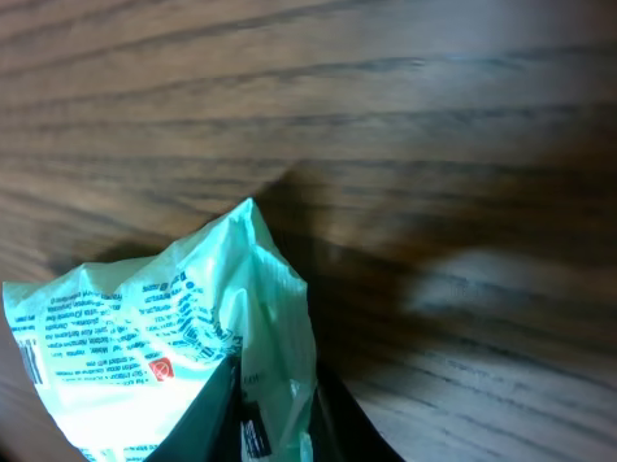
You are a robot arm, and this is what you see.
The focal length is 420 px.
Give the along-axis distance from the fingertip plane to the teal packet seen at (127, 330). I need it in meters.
approximately 0.010 meters

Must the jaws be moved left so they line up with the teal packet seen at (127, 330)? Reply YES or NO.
YES

